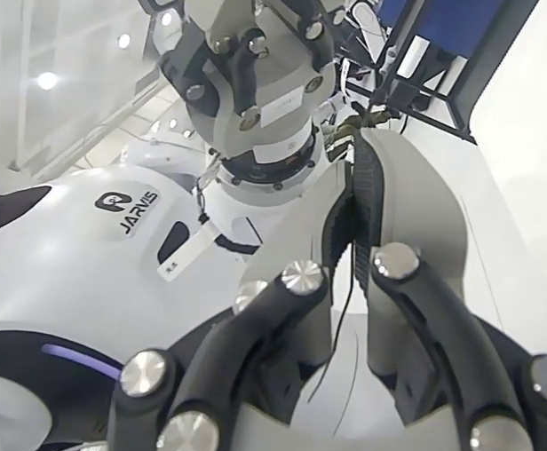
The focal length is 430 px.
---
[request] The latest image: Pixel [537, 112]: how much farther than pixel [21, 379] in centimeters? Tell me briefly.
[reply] The front-to-back separation from pixel [21, 379] back to pixel [537, 112] is 14.0cm.
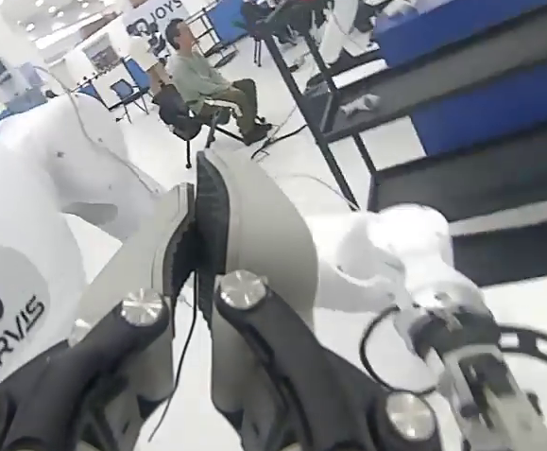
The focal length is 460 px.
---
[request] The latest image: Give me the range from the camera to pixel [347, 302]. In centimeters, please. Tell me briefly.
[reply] The distance between the lens and pixel [347, 302] is 49.1cm.
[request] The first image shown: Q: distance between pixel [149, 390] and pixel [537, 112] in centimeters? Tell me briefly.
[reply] A straight line from pixel [149, 390] to pixel [537, 112] would be 65.5cm long.
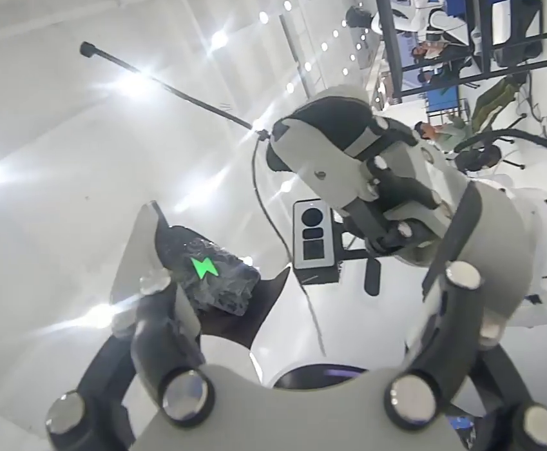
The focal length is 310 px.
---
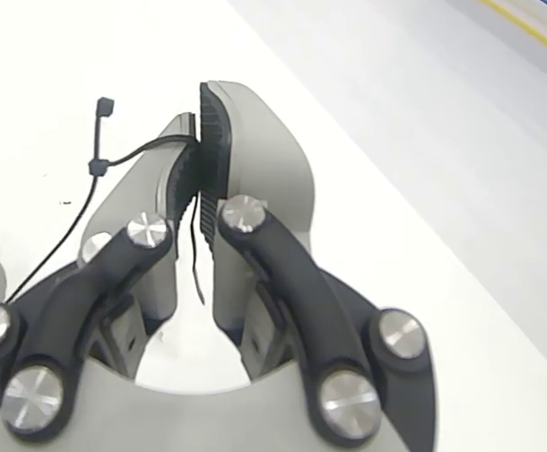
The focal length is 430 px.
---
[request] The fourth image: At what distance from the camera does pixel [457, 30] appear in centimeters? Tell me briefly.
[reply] In camera coordinates, pixel [457, 30] has a depth of 239.9cm.
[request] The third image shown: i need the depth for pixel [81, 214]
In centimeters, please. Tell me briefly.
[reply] The z-distance from the camera to pixel [81, 214] is 459.7cm.
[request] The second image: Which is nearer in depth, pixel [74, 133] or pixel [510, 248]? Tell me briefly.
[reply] Weighing pixel [74, 133] against pixel [510, 248] for camera distance, the nearer is pixel [74, 133].
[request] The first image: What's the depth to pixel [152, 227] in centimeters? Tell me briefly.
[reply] In camera coordinates, pixel [152, 227] has a depth of 47.8cm.
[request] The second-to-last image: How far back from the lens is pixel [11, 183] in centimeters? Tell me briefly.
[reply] Pixel [11, 183] sits 392.4cm from the camera.
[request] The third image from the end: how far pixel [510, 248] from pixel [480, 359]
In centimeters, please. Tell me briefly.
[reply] The estimated distance from pixel [480, 359] to pixel [510, 248] is 124.6cm.
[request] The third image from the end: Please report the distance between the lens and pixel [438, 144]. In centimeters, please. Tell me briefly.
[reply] Pixel [438, 144] lies at roughly 167.3cm from the camera.
